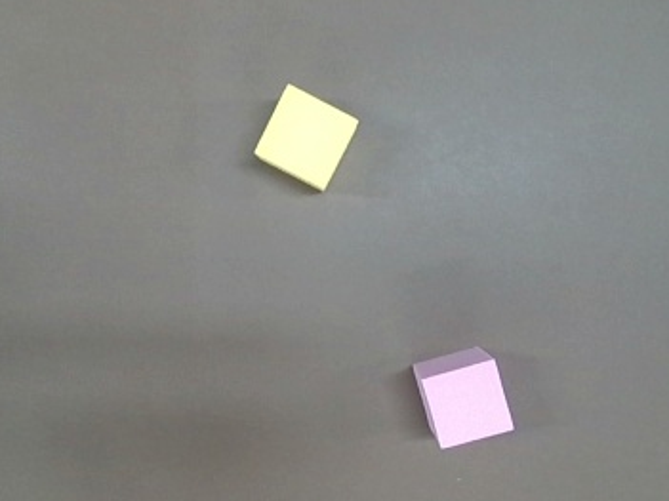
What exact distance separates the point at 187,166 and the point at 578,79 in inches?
13.32

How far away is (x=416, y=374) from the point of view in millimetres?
620

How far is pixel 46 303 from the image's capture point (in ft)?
2.105

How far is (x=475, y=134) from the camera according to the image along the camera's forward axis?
63.7 cm

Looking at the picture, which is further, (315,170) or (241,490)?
(241,490)

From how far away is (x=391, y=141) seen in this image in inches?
25.09

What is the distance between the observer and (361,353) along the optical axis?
644mm

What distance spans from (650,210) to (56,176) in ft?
1.681

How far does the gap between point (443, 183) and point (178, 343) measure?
10.59 inches

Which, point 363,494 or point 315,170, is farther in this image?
point 363,494

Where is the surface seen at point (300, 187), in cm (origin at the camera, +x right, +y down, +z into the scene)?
(-3.0, -5.4, 63.9)

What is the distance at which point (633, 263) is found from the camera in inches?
25.28

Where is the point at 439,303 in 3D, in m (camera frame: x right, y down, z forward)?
(0.090, 0.047, 0.643)

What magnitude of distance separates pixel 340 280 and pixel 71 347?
0.247m

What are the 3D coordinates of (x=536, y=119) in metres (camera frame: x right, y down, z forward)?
(0.169, -0.110, 0.637)

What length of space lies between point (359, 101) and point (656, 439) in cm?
39.0

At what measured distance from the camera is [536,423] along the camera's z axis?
0.647 meters

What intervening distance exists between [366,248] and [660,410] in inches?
11.48

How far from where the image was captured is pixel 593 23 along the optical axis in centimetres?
63.4

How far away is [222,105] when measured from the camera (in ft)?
2.085
